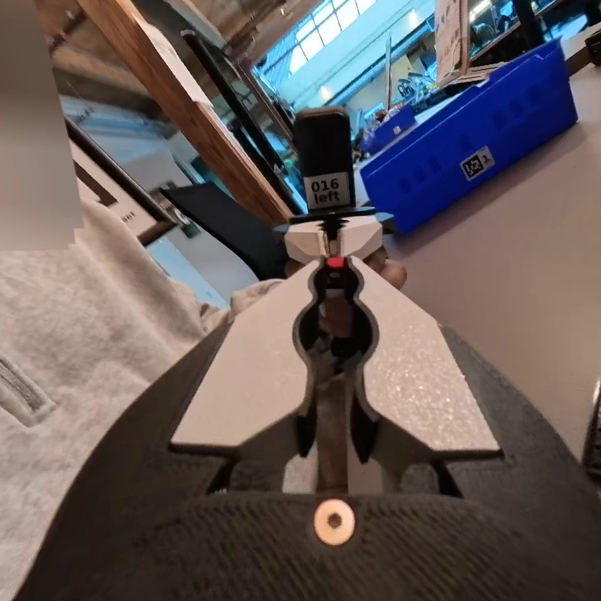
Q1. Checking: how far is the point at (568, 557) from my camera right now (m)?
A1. 0.047 metres

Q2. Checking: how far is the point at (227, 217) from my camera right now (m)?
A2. 1.310 metres

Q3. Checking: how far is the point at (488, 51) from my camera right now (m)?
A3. 3.391 metres

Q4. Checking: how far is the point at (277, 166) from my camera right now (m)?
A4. 0.757 metres

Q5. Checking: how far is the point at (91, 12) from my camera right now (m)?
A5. 1.679 metres

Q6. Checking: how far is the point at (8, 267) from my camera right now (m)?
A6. 0.251 metres

